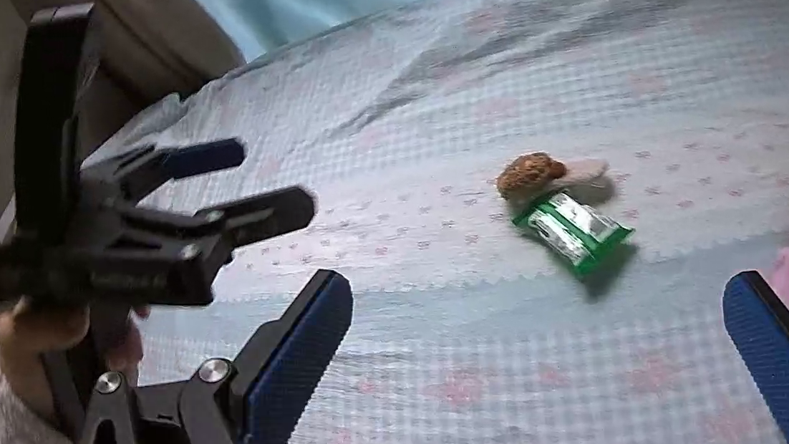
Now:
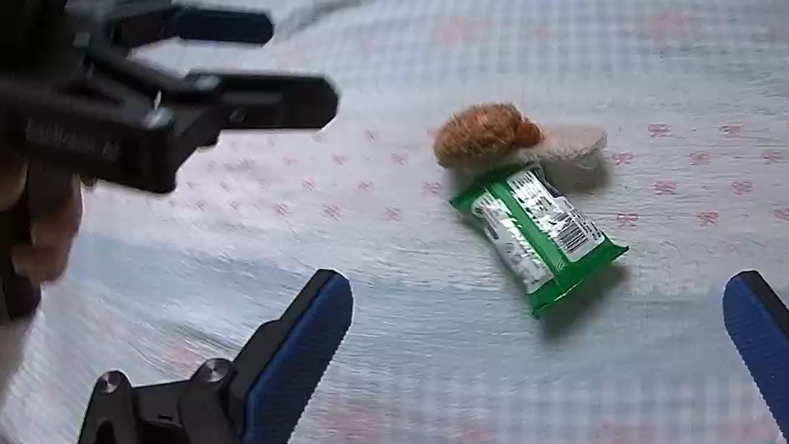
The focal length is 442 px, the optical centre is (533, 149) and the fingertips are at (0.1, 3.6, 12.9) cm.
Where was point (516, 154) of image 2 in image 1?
[552, 183]
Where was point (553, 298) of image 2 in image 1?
[590, 268]
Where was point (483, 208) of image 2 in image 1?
[537, 220]
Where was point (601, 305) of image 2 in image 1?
[623, 270]
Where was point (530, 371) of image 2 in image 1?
[583, 323]
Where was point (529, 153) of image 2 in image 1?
[560, 181]
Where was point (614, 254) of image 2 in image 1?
[625, 235]
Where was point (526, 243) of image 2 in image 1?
[569, 236]
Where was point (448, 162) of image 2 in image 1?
[508, 195]
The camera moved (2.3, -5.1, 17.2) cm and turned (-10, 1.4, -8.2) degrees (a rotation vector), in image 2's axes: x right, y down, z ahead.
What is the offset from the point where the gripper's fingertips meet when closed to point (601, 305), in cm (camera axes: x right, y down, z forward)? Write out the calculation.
Same point in image 1: (623, 270)
Lens distortion: small
Without the rotation = (623, 270) rotated by (10, -1.4, 8.2) degrees = (597, 200)
Parallax in y = 200 - 305 = -105 px
Pixels from centre = 200 - 149 = 51 px
Depth = (focal length * move down - pixels from centre * move ahead) / parallax = (442 * (-5.1) - 51 * 17.2) / (-105) = (-2254.2 - 877.2) / (-105) = -3131.4 / (-105) = 29.8 cm
Right of the camera: about 4.9 cm
Down from the camera: about 11.1 cm
Offset = (right, down, depth) - fingertips = (4.9, 11.1, 29.8) - (0.1, 3.6, 12.9) = (4.8, 7.5, 16.9) cm
Would the fingertips close on that exact spot? no
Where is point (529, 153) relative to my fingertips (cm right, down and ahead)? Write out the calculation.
Same point in image 1: (560, 181)
Lens distortion: small
Without the rotation = (560, 181) rotated by (10, -1.4, 8.2) degrees = (550, 107)
Parallax in y = 107 - 153 = -46 px
Pixels from centre = 107 - 149 = -42 px
Depth = (focal length * move down - pixels from centre * move ahead) / parallax = (442 * (-5.1) - (-42) * 17.2) / (-46) = (-2254.2 - (-722.4)) / (-46) = -1531.8 / (-46) = 33.3 cm
Right of the camera = (x - centre x) * depth / focal length = (529 - 533) * 33.3 / 442 = -0.3 cm
Down from the camera = (y - centre y) * depth / focal length = (153 - 149) * 33.3 / 442 = 0.3 cm
Offset = (right, down, depth) - fingertips = (-0.3, 0.3, 33.3) - (0.1, 3.6, 12.9) = (-0.4, -3.3, 20.4) cm
Would the fingertips close on that exact spot? no
